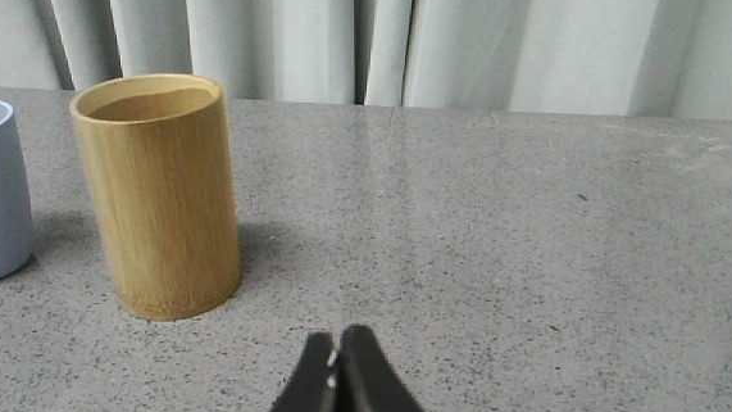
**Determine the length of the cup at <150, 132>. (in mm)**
147

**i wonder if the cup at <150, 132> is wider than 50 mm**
yep

